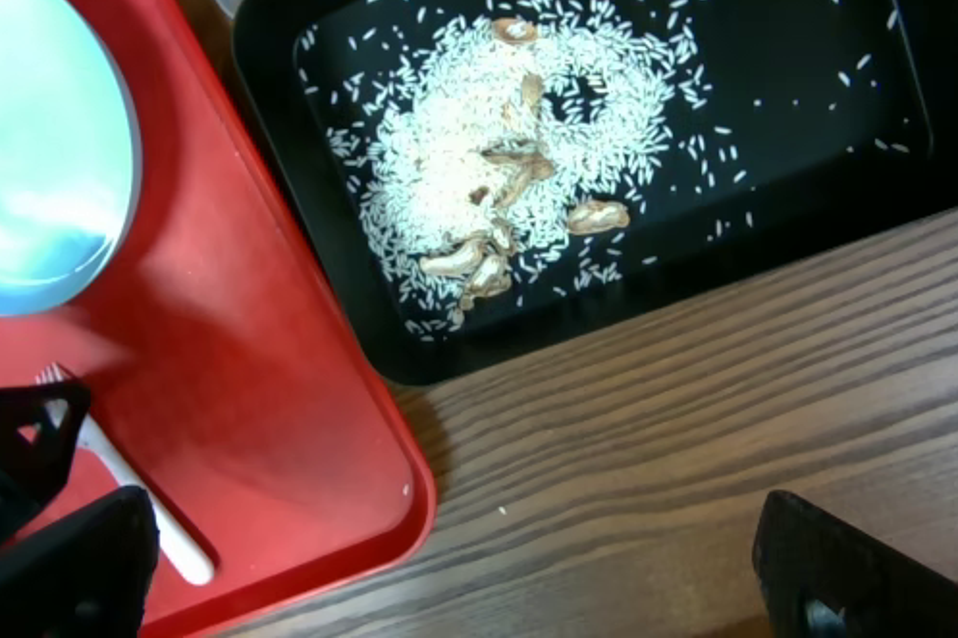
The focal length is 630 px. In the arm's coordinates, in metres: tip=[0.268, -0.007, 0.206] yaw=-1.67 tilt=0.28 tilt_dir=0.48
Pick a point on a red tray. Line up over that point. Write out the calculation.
Red tray: pixel (249, 413)
Going straight down, the gripper lands at: (525, 275)
Error right in the image ≈ -0.150 m
Error up in the image ≈ -0.083 m
Image right, in the arm's axes = (cos(yaw), sin(yaw)) = (cos(-1.67), sin(-1.67)) = (-0.099, -0.995)
Image up, in the arm's axes = (-sin(yaw), cos(yaw)) = (0.995, -0.099)
Move = error right * image right + error up * image up = -0.150 * (-0.099, -0.995) + (-0.083) * (0.995, -0.099) = (-0.068, 0.157) m
New position = tip + move = (0.268, -0.007) + (-0.068, 0.157) = (0.200, 0.150) m
Length of the move = sqrt((-0.068)^2 + 0.157^2) = 0.171 m
Lined up to begin with (within 0.02 m)? 0.171 >= 0.02, so no
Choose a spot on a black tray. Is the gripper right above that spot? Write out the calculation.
Black tray: pixel (827, 195)
Going straight down, the gripper lands at: (525, 275)
Error right in the image ≈ 0.131 m
Error up in the image ≈ 0.040 m
Image right, in the arm's axes = (cos(yaw), sin(yaw)) = (cos(-1.67), sin(-1.67)) = (-0.099, -0.995)
Image up, in the arm's axes = (-sin(yaw), cos(yaw)) = (0.995, -0.099)
Move = error right * image right + error up * image up = 0.131 * (-0.099, -0.995) + 0.040 * (0.995, -0.099) = (0.027, -0.134) m
New position = tip + move = (0.268, -0.007) + (0.027, -0.134) = (0.295, -0.141) m
Length of the move = sqrt(0.027^2 + (-0.134)^2) = 0.137 m
Lined up (within 0.02 m)? 0.137 >= 0.02, so no
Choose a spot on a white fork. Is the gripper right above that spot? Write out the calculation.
White fork: pixel (180, 548)
Going straight down, the gripper lands at: (525, 275)
Error right in the image ≈ -0.199 m
Error up in the image ≈ -0.171 m
Image right, in the arm's axes = (cos(yaw), sin(yaw)) = (cos(-1.67), sin(-1.67)) = (-0.099, -0.995)
Image up, in the arm's axes = (-sin(yaw), cos(yaw)) = (0.995, -0.099)
Move = error right * image right + error up * image up = -0.199 * (-0.099, -0.995) + (-0.171) * (0.995, -0.099) = (-0.150, 0.215) m
New position = tip + move = (0.268, -0.007) + (-0.150, 0.215) = (0.118, 0.208) m
Length of the move = sqrt((-0.150)^2 + 0.215^2) = 0.262 m
Lined up (within 0.02 m)? 0.262 >= 0.02, so no
